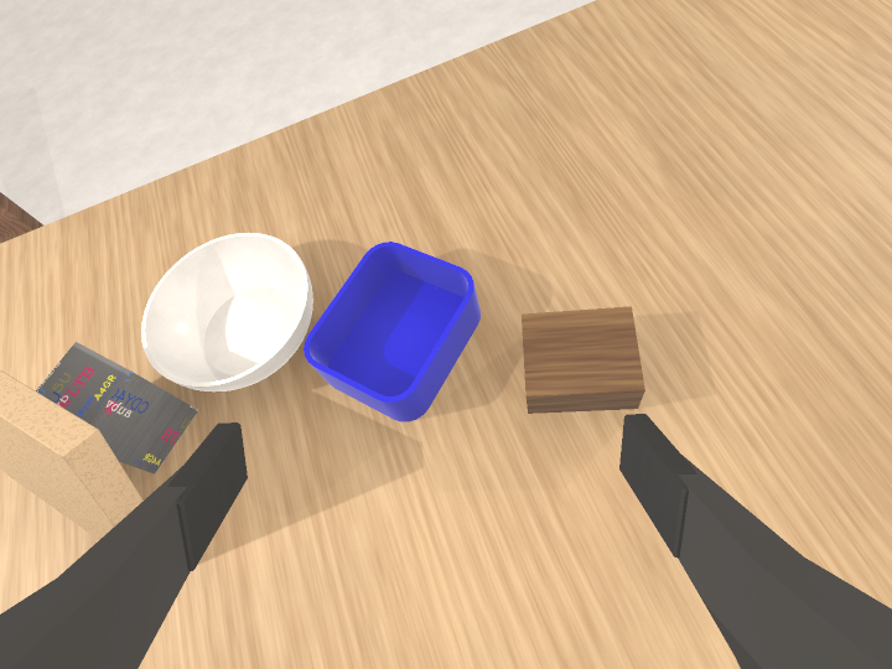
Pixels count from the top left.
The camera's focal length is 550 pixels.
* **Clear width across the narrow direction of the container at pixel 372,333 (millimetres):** 68
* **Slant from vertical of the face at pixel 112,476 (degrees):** 0
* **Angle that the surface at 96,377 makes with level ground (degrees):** 0
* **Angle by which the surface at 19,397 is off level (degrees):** 24
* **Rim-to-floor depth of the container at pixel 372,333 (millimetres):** 30
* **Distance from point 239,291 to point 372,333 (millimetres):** 106
